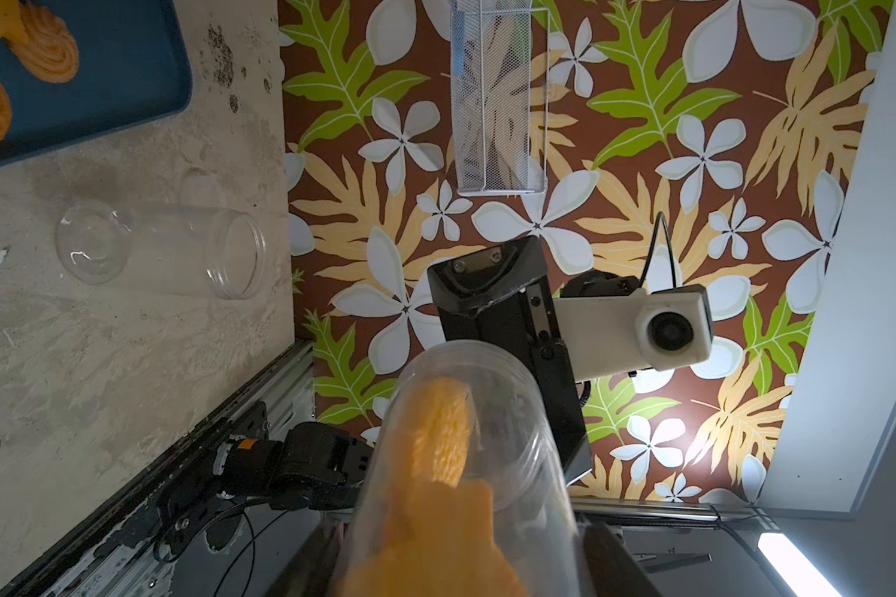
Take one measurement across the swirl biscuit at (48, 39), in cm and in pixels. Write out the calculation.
Actual size ≈ 4.0 cm
Edges: (37, 77), (56, 15)
Apparent size = sqrt((56 - 37)^2 + (77 - 15)^2) = 65 px
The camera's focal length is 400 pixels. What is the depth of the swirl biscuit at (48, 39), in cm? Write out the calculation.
Depth = focal length * actual size / apparent size = 400 * 4.0 / 65 = 24.6 cm
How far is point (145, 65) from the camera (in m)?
0.344
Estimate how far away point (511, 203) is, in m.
0.699
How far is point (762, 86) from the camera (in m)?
0.643
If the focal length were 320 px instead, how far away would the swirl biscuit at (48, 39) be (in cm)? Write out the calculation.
Depth = focal length * actual size / apparent size = 320 * 4.0 / 65 = 19.7 cm
